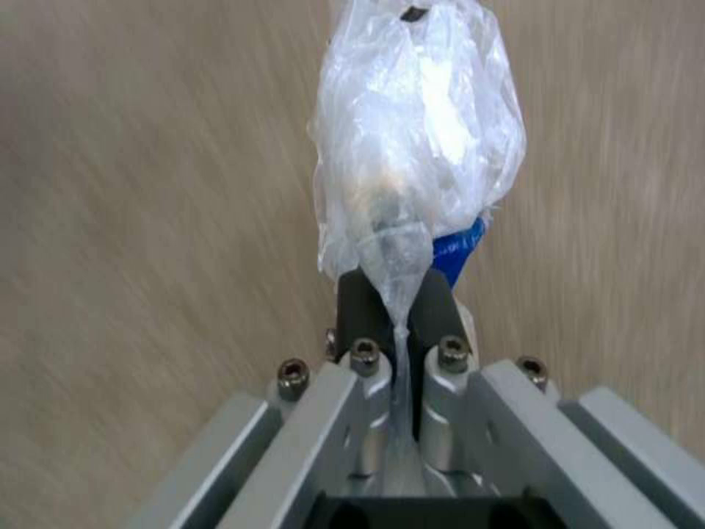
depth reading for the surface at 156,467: 243 millimetres
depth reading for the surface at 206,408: 253 millimetres
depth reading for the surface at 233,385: 254 millimetres
